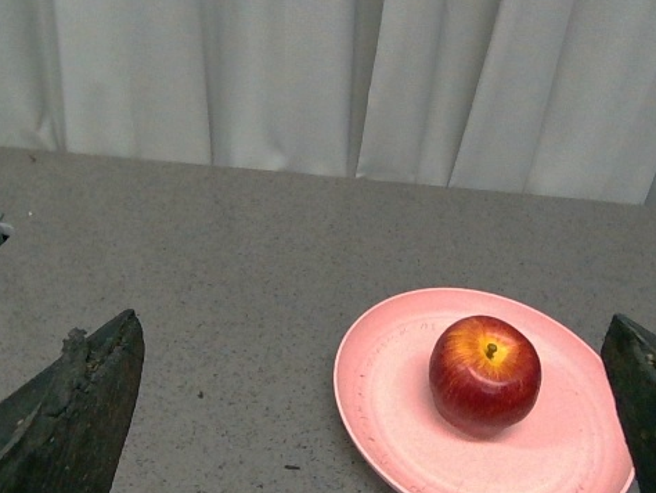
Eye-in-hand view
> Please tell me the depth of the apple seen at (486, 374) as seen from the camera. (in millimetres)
382
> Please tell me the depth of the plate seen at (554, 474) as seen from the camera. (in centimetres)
39.0
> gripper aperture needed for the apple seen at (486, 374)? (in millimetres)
77
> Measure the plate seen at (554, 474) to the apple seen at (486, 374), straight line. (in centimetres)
9.0
